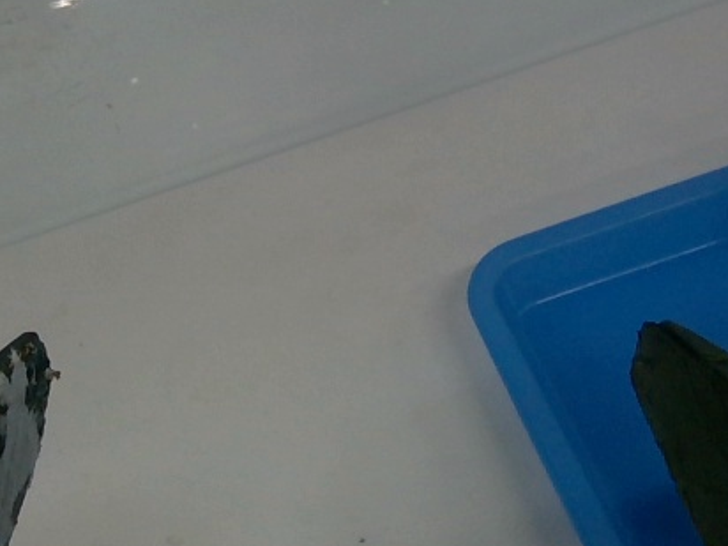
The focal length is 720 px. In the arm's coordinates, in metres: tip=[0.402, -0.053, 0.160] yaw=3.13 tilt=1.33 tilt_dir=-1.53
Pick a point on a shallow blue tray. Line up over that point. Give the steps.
Shallow blue tray: at (698, 251)
Where the gripper would land: below the image
Error right in the image ≈ 0.150 m
Error up in the image ≈ 0.183 m
Image right, in the arm's axes = (cos(yaw), sin(yaw)) = (cos(3.13), sin(3.13)) = (-1.000, 0.012)
Image up, in the arm's axes = (-sin(yaw), cos(yaw)) = (-0.012, -1.000)
Move = error right × image right + error up × image up = 0.150 × (-1.000, 0.012) + 0.183 × (-0.012, -1.000) = (-0.152, -0.181) m
New position = tip + move = (0.402, -0.053) + (-0.152, -0.181) = (0.250, -0.234) m
Length of the move = √((-0.152)² + (-0.181)²) = 0.236 m
Lined up to begin with (within 0.02 m)? 0.236 ≥ 0.02, so no
